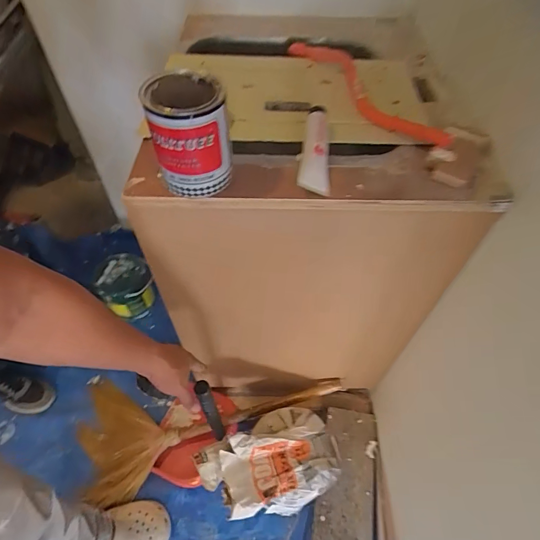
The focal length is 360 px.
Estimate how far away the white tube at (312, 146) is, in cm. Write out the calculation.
Edges: (314, 106), (314, 193)
Real size ~ 12.9 cm
Apparent size = 193 - 106 = 87 px
Distance from the camera = focal length * real size / apparent size = 360 * 12.9 / 87 = 53.4 cm
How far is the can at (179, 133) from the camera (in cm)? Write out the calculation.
Edges: (175, 70), (212, 196)
Real size ~ 17.3 cm
Apparent size = sqrt((212 - 175)**2 + (196 - 70)**2) = 131 px
Distance from the camera = focal length * real size / apparent size = 360 * 17.3 / 131 = 47.5 cm
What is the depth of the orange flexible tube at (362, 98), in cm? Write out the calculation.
Edges: (299, 41), (431, 144)
Real size ~ 29.2 cm
Apparent size = sqrt((431 - 299)**2 + (144 - 41)**2) = 167 px
Distance from the camera = focal length * real size / apparent size = 360 * 29.2 / 167 = 62.9 cm
